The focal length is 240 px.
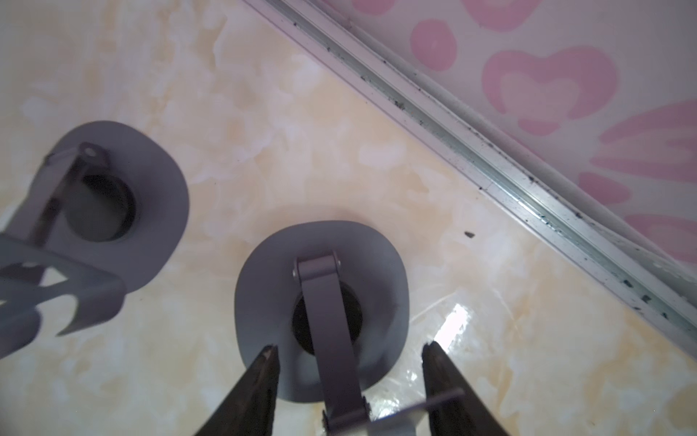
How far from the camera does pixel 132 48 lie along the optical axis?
0.132 meters

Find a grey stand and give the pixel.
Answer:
(263, 263)

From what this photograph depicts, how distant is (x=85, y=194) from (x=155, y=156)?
0.039 m

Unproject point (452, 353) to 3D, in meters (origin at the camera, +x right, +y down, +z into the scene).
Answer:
(0.056, 0.067, 0.130)

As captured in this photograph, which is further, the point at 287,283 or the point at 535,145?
the point at 535,145

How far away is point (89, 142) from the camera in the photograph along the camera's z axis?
12.3 centimetres

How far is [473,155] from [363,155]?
9.3 cm

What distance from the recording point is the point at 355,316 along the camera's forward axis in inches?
4.33

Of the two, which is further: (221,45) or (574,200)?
(574,200)

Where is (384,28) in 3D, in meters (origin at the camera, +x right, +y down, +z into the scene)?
(0.026, -0.123, 0.167)

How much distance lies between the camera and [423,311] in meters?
0.131

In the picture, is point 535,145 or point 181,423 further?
point 535,145

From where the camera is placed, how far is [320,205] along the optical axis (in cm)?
13.1

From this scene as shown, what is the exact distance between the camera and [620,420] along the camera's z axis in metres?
0.130

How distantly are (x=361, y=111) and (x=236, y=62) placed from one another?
7.2 centimetres

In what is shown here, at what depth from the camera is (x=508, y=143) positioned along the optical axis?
0.577 feet

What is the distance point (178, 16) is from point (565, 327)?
261mm

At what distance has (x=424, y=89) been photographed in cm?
17.9
